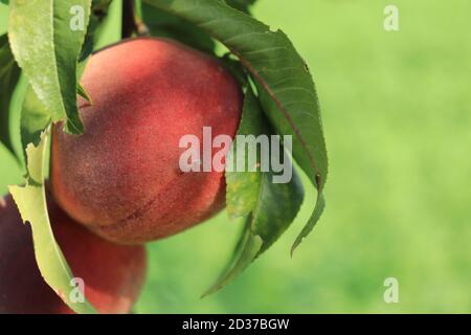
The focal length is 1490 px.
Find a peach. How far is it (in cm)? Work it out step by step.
Pixel: (143, 140)
Edges: (104, 237), (185, 46)
Apparent size = sqrt((185 - 104)**2 + (237 - 46)**2) = 207 px
Physical size ~ 7.3 cm
Distance from the camera = focal length * physical size / apparent size = 1490 * 7.3 / 207 = 52.5 cm
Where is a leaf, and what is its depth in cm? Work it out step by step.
Pixel: (258, 200)
Edges: (237, 275), (249, 87)
Apparent size = sqrt((249 - 237)**2 + (275 - 87)**2) = 188 px
Physical size ~ 6.6 cm
Distance from the camera = focal length * physical size / apparent size = 1490 * 6.6 / 188 = 52.3 cm
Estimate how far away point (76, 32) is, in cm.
46.7
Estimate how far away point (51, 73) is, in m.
0.465
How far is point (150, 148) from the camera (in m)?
0.517
